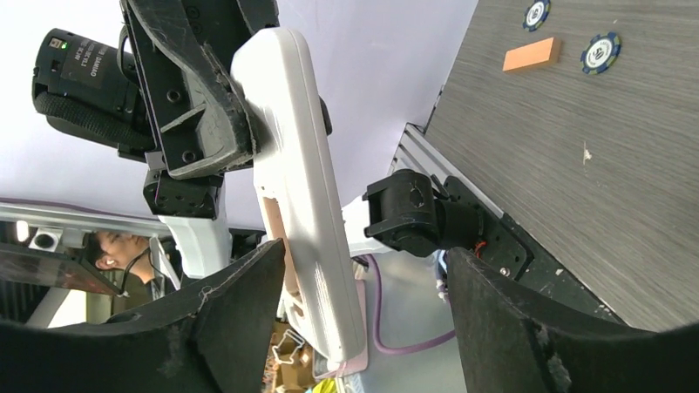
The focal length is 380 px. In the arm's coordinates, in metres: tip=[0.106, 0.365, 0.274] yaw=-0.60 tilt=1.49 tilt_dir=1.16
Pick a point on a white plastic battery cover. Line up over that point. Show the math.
White plastic battery cover: pixel (273, 74)
Going straight down, the gripper lands at: (363, 252)
Error right in the image ≈ 0.036 m (measured in the arm's xy plane; from this camera angle, the point appears left of the landing spot)
Error up in the image ≈ 0.043 m
Image right, in the arm's axes = (cos(yaw), sin(yaw)) = (cos(-0.60), sin(-0.60)) = (0.825, -0.565)
Image up, in the arm's axes = (-sin(yaw), cos(yaw)) = (0.565, 0.825)
Move = error right * image right + error up * image up = 0.036 * (0.825, -0.565) + 0.043 * (0.565, 0.825) = (0.054, 0.015) m
Goal = tip + move = (0.106, 0.365) + (0.054, 0.015) = (0.160, 0.380) m
Distance to move = sqrt(0.054^2 + 0.015^2) = 0.056 m
Lined up already (within 0.02 m)? 0.056 >= 0.02, so no
